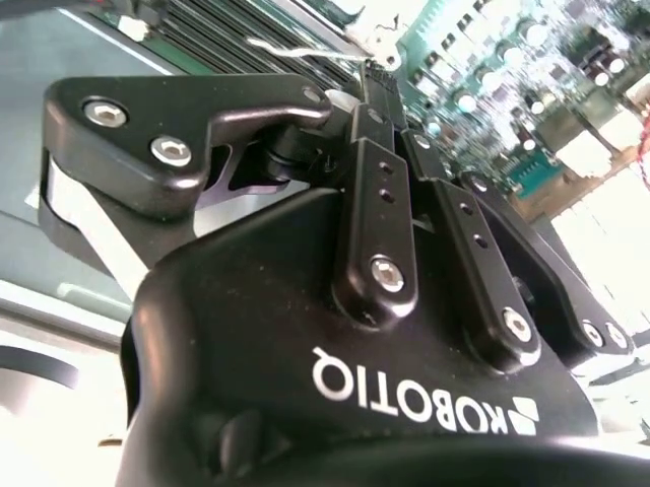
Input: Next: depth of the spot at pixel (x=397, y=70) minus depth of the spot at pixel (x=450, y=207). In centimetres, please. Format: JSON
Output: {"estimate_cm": 11.1}
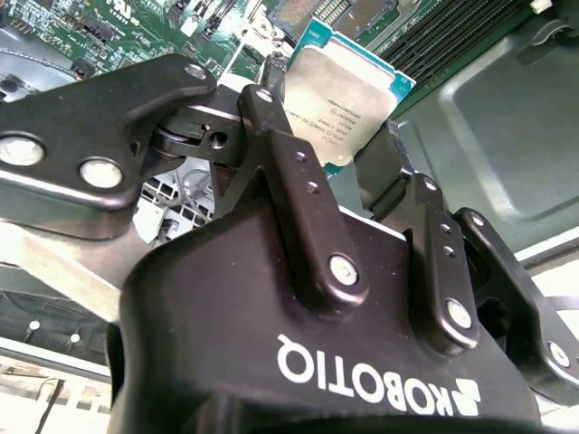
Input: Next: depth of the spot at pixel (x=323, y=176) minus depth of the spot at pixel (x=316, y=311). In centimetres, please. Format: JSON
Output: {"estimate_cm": 2.0}
